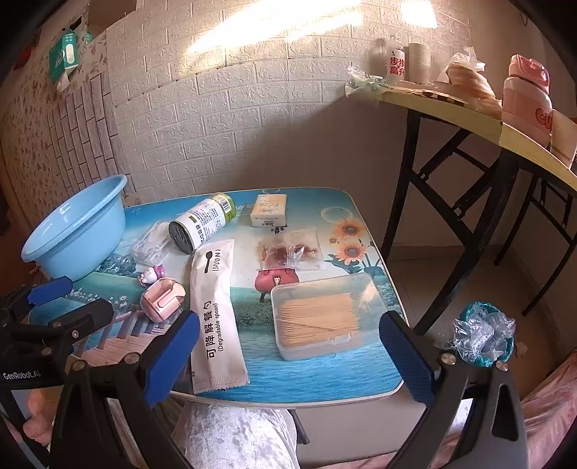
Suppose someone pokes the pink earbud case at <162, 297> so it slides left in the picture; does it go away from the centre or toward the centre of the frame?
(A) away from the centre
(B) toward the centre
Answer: A
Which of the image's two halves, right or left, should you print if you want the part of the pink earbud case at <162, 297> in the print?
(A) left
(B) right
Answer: A
